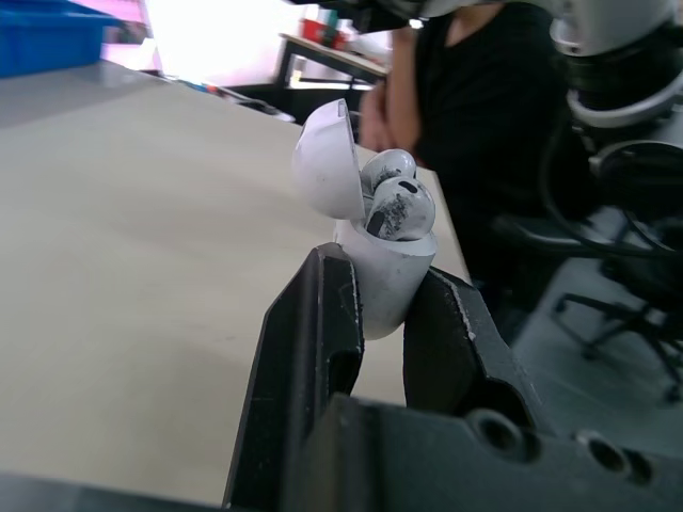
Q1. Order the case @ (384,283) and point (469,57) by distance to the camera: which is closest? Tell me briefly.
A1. For the case @ (384,283) versus point (469,57), closer to the camera is the case @ (384,283).

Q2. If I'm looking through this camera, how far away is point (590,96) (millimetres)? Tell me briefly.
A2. Point (590,96) lies at roughly 267 millimetres from the camera.

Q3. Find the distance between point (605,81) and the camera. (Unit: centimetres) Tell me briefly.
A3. The distance from the camera to point (605,81) is 25.4 centimetres.

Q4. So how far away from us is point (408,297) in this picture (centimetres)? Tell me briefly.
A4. Point (408,297) has a depth from the camera of 8.4 centimetres.

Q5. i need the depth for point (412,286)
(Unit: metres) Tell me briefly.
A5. The depth of point (412,286) is 0.083 metres.

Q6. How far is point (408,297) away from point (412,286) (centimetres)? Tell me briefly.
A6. Going straight from point (408,297) to point (412,286) covers 0.3 centimetres.

